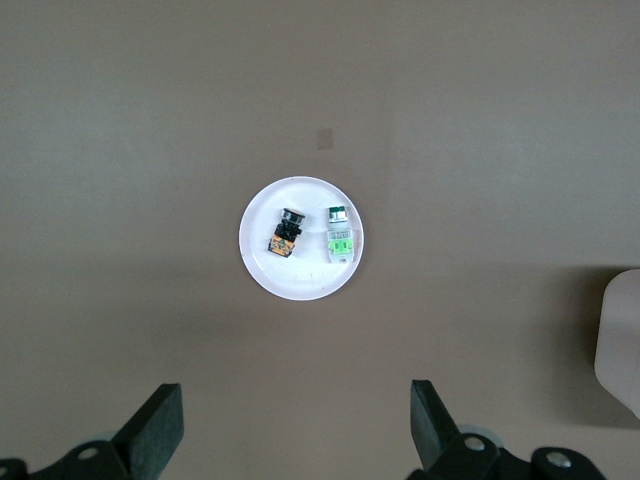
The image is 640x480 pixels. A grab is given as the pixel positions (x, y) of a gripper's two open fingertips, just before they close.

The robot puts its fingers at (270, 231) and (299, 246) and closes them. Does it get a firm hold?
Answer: Yes

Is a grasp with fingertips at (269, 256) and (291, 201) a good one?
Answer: Yes

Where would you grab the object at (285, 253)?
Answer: [[271, 225], [305, 240]]

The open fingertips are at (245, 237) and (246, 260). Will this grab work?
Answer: No

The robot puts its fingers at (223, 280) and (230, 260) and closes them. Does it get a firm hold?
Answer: No

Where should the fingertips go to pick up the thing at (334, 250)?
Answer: [[318, 232], [372, 228]]

